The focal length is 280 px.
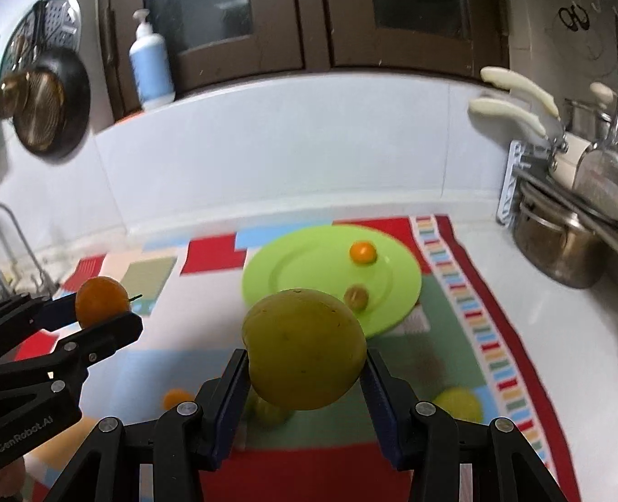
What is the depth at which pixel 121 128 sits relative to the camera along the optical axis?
0.357 m

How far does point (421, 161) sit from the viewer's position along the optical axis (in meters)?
0.419

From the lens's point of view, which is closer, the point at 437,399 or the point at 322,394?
the point at 322,394

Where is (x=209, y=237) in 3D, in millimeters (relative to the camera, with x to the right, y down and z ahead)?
(-169, -26, 458)

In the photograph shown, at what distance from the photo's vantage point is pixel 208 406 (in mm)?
70

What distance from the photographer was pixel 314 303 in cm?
9.7

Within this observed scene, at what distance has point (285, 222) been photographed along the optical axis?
455 mm

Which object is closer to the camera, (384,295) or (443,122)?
(384,295)

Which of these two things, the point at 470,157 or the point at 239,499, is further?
the point at 470,157

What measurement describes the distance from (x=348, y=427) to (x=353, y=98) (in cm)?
40.7

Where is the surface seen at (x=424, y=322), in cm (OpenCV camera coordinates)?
(12.8, 7.7, 28.3)

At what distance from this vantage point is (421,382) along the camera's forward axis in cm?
22.4

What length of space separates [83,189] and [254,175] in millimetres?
351

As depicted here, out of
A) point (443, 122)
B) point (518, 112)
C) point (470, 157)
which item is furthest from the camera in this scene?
point (470, 157)

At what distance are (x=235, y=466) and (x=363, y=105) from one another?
45.9cm

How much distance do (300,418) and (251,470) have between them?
0.063m

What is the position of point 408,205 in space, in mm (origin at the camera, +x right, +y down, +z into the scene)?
(165, -78, 444)

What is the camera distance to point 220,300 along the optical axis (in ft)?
1.126

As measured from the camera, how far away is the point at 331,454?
0.178 meters

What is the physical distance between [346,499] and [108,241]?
57.2 cm

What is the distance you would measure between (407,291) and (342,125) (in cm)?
25.7

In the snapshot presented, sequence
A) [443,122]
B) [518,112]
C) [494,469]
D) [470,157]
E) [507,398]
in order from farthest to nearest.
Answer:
[470,157]
[443,122]
[518,112]
[507,398]
[494,469]

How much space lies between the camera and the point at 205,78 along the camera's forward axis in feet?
1.274
